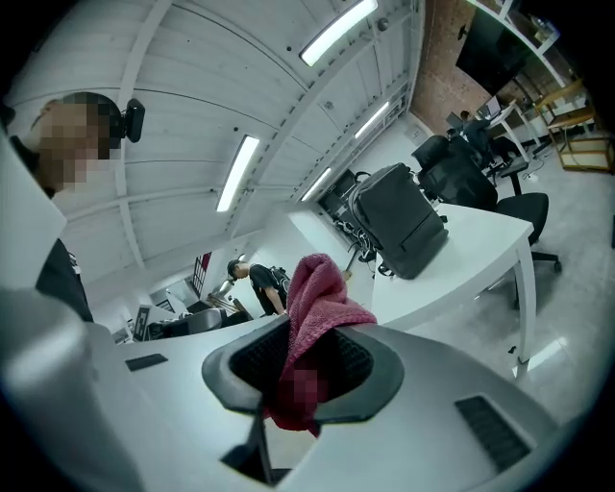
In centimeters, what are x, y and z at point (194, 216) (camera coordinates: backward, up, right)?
(-217.5, 46.7, -193.7)

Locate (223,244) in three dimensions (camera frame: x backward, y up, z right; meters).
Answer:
(-3.274, -0.032, -1.986)

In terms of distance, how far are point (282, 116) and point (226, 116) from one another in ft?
2.916

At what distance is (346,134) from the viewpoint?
323.6 centimetres

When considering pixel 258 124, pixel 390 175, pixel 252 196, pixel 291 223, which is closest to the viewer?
pixel 390 175

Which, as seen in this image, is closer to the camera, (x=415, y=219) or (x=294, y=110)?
(x=415, y=219)

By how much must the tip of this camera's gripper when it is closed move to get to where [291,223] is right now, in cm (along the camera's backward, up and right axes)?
(-387.9, 60.4, -36.1)

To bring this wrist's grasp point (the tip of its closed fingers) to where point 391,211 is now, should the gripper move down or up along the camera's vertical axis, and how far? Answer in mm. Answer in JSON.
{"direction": "up", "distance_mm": 167}

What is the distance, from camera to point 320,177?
3619 millimetres

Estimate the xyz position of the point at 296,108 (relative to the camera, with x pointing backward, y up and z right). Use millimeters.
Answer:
(-1718, 2038, -127)

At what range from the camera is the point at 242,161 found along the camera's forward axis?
5.131 ft

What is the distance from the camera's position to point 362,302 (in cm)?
221.3

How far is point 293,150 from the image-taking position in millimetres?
2671

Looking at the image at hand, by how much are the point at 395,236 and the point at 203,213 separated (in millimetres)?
2885

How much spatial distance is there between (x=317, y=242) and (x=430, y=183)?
3.397m

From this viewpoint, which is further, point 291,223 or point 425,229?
point 291,223

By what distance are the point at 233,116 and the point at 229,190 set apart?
3.137 feet

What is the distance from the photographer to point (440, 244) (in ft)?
1.516

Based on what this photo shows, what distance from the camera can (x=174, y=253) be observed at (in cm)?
230.6

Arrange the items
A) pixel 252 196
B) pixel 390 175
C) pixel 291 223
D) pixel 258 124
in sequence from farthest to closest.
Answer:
pixel 291 223 → pixel 252 196 → pixel 258 124 → pixel 390 175

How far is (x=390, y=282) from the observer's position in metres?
0.590

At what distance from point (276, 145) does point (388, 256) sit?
2408mm

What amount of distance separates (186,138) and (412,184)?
6.764ft

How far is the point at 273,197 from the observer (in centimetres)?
378.5

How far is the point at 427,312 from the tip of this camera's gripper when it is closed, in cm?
47.1

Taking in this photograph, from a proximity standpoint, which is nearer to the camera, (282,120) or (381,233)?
(381,233)

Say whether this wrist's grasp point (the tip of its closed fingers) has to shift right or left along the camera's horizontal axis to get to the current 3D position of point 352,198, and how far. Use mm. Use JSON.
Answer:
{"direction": "right", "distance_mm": 191}
